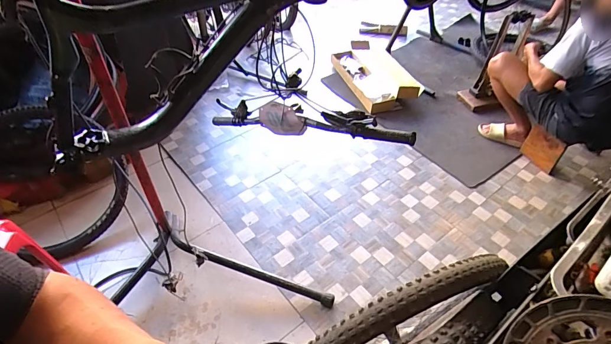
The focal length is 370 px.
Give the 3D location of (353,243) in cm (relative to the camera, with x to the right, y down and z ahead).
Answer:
(20.7, 31.3, 159.2)

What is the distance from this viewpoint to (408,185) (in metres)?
1.807

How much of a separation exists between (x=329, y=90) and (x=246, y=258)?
129.0cm

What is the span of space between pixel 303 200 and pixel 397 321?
1.097 meters

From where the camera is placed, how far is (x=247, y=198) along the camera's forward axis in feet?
5.801

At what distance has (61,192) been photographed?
174.7cm

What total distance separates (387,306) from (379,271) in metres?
0.821

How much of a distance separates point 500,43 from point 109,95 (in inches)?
81.07

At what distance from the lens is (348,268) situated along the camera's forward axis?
1510 mm

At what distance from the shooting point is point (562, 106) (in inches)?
61.78

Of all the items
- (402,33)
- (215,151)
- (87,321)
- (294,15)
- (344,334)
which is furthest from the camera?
(402,33)

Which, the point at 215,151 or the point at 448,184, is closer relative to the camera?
the point at 448,184

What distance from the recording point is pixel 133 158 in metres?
1.183

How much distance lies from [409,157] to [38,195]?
1.814 meters

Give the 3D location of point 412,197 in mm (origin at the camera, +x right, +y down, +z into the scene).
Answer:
(513, 121, 1756)

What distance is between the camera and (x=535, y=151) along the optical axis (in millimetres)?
1805

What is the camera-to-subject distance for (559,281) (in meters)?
0.445

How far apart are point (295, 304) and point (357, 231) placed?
42.9cm

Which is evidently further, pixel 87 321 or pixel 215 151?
pixel 215 151

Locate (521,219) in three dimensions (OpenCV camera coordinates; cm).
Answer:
(97.2, 21.4, 164.3)

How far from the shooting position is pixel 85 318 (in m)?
0.309

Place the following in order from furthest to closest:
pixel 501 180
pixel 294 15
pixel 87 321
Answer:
pixel 294 15, pixel 501 180, pixel 87 321

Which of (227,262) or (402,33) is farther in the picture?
(402,33)
